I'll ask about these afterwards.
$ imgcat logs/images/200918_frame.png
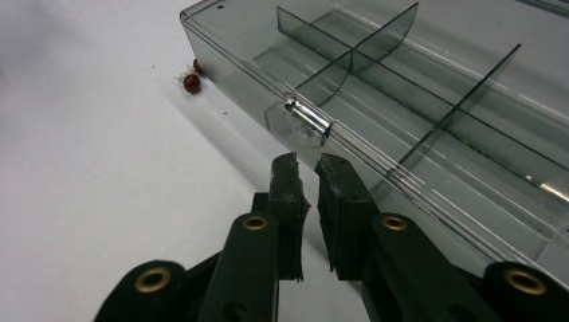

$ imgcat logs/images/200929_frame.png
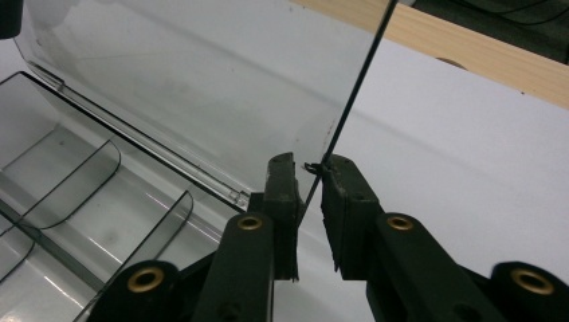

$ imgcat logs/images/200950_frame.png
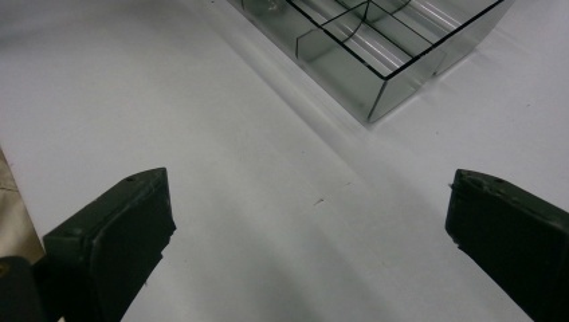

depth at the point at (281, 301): 0.132 m
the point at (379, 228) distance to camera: 0.147 m
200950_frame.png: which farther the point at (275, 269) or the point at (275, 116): the point at (275, 116)
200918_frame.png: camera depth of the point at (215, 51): 0.134 m
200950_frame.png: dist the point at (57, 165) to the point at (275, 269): 0.134 m
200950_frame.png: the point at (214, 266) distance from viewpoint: 0.138 m
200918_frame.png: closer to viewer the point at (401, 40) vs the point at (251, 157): the point at (251, 157)
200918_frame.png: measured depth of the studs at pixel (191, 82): 0.176 m
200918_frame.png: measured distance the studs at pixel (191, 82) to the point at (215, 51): 0.049 m
